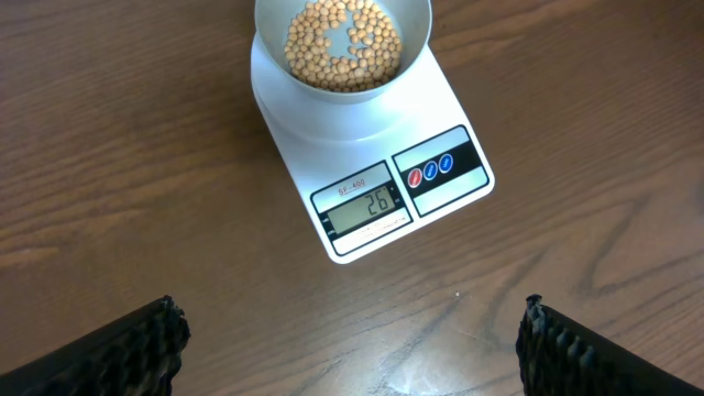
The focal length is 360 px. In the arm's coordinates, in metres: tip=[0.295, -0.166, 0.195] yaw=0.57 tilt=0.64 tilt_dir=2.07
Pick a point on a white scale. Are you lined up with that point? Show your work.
White scale: pixel (387, 176)
Going straight down, the gripper lands at: (340, 283)
Gap right in the picture ≈ 0.037 m
Gap up in the picture ≈ 0.086 m
Picture right, in the arm's axes = (cos(yaw), sin(yaw)) = (cos(0.57), sin(0.57)) = (0.842, 0.540)
Picture up, in the arm's axes = (-sin(yaw), cos(yaw)) = (-0.540, 0.842)
Move = gap right · picture right + gap up · picture up = 0.037 · (0.842, 0.540) + 0.086 · (-0.540, 0.842) = (-0.015, 0.092) m
Target = tip + move = (0.295, -0.166) + (-0.015, 0.092) = (0.280, -0.074) m
Length of the move = √((-0.015)² + 0.092²) = 0.093 m
Lined up (within 0.02 m)? 0.093 ≥ 0.02, so no
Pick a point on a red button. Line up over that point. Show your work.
Red button: pixel (416, 175)
Going straight down, the gripper lands at: (340, 283)
Gap right in the picture ≈ 0.061 m
Gap up in the picture ≈ 0.087 m
Picture right, in the arm's axes = (cos(yaw), sin(yaw)) = (cos(0.57), sin(0.57)) = (0.842, 0.540)
Picture up, in the arm's axes = (-sin(yaw), cos(yaw)) = (-0.540, 0.842)
Move = gap right · picture right + gap up · picture up = 0.061 · (0.842, 0.540) + 0.087 · (-0.540, 0.842) = (0.004, 0.106) m
Target = tip + move = (0.295, -0.166) + (0.004, 0.106) = (0.299, -0.060) m
Length of the move = √(0.004² + 0.106²) = 0.106 m
Lined up before the move (within 0.02 m)? 0.106 ≥ 0.02, so no
